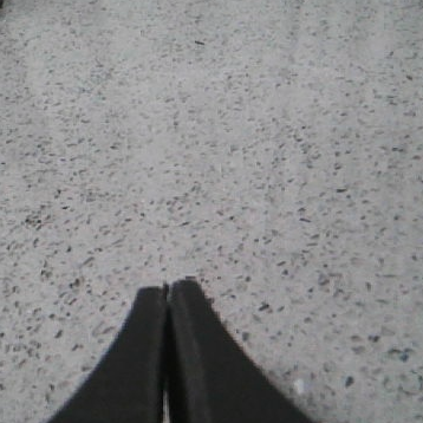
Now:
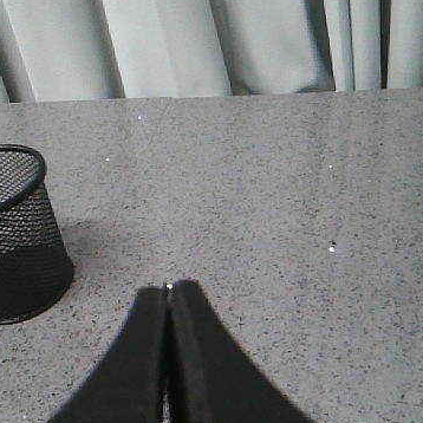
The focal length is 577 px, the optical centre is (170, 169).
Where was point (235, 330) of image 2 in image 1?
[191, 26]
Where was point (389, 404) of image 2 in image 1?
[374, 62]
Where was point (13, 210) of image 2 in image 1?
out of view
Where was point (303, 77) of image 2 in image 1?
out of view
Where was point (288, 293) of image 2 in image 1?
out of view
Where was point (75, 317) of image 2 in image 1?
out of view
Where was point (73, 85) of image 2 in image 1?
out of view
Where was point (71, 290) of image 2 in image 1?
out of view
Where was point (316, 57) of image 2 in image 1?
out of view
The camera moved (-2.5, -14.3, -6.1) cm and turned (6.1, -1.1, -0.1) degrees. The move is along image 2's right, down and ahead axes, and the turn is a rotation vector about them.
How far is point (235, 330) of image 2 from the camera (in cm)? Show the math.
In image 1: (191, 26)
Lens distortion: small
With the camera's turn undone = (191, 26) rotated by (-6.1, 1.1, 0.1) degrees = (202, 90)
Disparity in y = 90 - 330 = -240 px
Pixels from centre = 90 - 169 = -79 px
Depth = (focal length * move down - pixels from centre * move ahead) / disparity = (577 * (-14.3) - (-79) * (-6.1)) / (-240) = (-8251.1 - 481.9) / (-240) = -8733 / (-240) = 36.4 cm
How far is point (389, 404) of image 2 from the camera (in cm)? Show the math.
In image 1: (374, 62)
Lens distortion: small
With the camera's turn undone = (374, 62) rotated by (-6.1, 1.1, 0.1) degrees = (384, 124)
Disparity in y = 124 - 404 = -280 px
Pixels from centre = 124 - 169 = -45 px
Depth = (focal length * move down - pixels from centre * move ahead) / disparity = (577 * (-14.3) - (-45) * (-6.1)) / (-280) = (-8251.1 - 274.5) / (-280) = -8525.6 / (-280) = 30.4 cm
